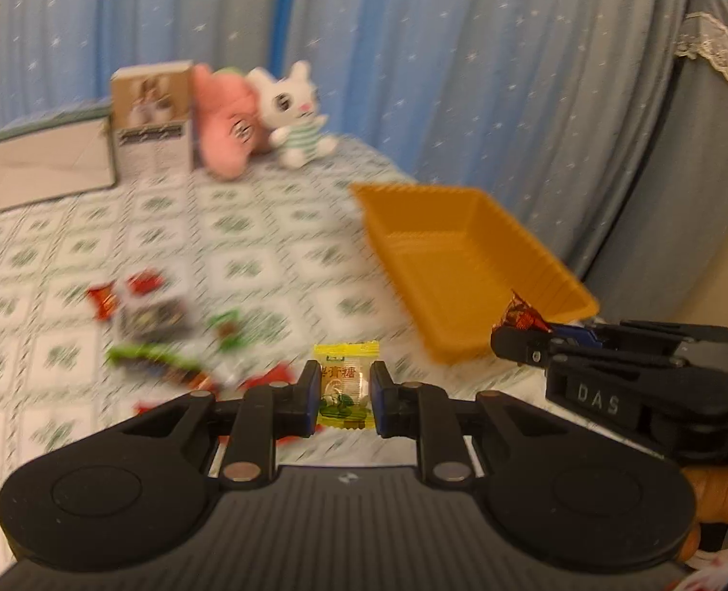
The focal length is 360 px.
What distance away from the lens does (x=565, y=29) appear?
0.682 metres

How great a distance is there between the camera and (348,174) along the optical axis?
60.4cm

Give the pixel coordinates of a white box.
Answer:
(44, 166)

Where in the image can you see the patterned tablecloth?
(260, 247)

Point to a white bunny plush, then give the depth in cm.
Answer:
(294,113), 52.7 cm

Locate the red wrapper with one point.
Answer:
(523, 314)

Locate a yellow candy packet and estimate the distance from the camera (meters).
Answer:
(346, 387), 0.136 meters

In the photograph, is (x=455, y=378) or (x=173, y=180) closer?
(x=455, y=378)

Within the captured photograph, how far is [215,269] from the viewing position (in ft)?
1.204

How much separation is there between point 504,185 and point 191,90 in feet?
3.135

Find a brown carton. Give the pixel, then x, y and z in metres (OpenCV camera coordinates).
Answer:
(152, 118), at (-0.329, -0.275, 0.439)

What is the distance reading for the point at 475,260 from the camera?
1.560 feet

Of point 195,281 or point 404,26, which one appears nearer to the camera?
point 195,281

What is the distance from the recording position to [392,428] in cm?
9.7

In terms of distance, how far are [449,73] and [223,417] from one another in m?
0.947

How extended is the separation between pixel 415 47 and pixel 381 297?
2.288 ft

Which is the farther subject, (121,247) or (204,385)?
(121,247)

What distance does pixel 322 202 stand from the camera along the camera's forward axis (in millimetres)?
508

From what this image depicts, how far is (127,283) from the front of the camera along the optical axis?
1.002 feet

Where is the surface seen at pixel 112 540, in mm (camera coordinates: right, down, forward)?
(-38, 39, 35)

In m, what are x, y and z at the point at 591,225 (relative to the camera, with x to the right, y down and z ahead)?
(0.836, -0.247, 1.108)

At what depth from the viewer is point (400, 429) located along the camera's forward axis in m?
0.097

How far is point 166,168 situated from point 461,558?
2.056ft
